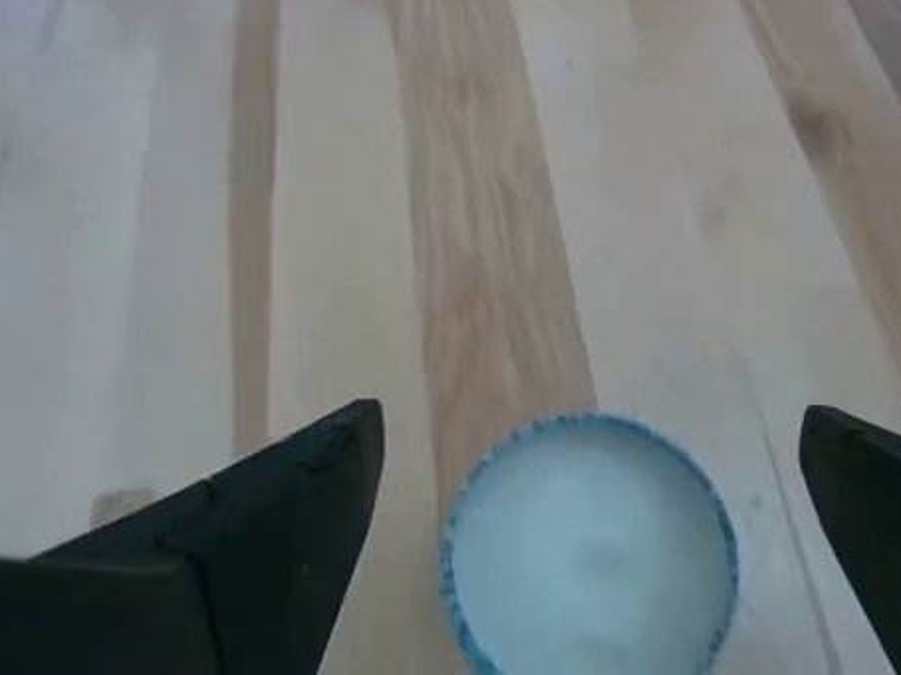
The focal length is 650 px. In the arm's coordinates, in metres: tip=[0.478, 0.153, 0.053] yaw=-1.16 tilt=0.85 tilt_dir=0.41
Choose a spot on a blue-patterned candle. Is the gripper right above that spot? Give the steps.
Blue-patterned candle: at (590, 537)
Going straight down, the gripper lands at: (584, 480)
Offset right in the image ~ 0.001 m
Offset up in the image ~ -0.011 m
Image right, in the arm's axes = (cos(yaw), sin(yaw)) = (cos(-1.16), sin(-1.16)) = (0.399, -0.917)
Image up, in the arm's axes = (-sin(yaw), cos(yaw)) = (0.917, 0.399)
Move = offset right * image right + offset up * image up = 0.001 * (0.399, -0.917) + (-0.011) * (0.917, 0.399) = (-0.010, -0.005) m
Target = tip + move = (0.478, 0.153) + (-0.010, -0.005) = (0.468, 0.148) m
Length of the move = sqrt((-0.010)**2 + (-0.005)**2) = 0.011 m
Lined up (within 0.02 m)? 0.011 < 0.02, so yes
